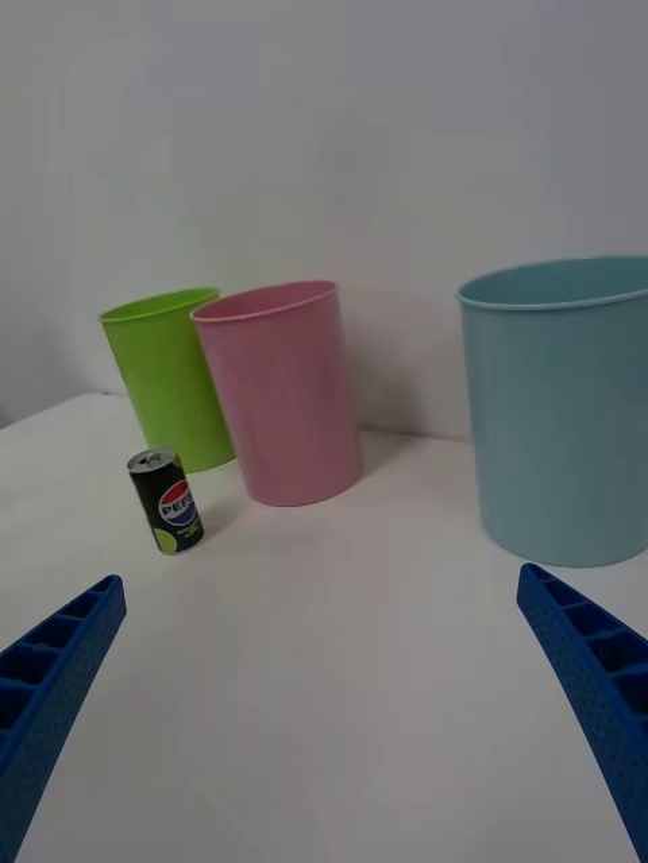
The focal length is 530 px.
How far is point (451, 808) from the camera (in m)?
0.29
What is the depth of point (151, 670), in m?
0.41
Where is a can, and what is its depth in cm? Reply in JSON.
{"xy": [169, 507], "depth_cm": 53.5}
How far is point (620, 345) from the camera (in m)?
0.35
